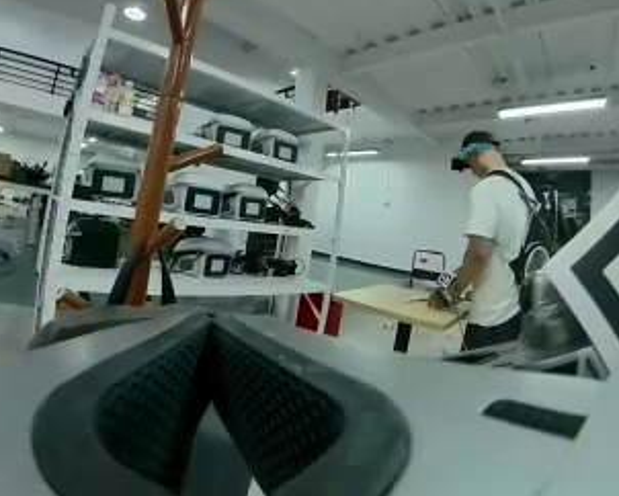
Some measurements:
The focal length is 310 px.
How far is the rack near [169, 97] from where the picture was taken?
Somewhere near 31.2 cm.
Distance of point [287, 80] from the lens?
About 643.2 cm from the camera.
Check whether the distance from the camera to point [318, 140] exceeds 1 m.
yes
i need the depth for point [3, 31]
Around 332.0 cm.
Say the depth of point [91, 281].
It's about 114.9 cm away.
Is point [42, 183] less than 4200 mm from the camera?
yes
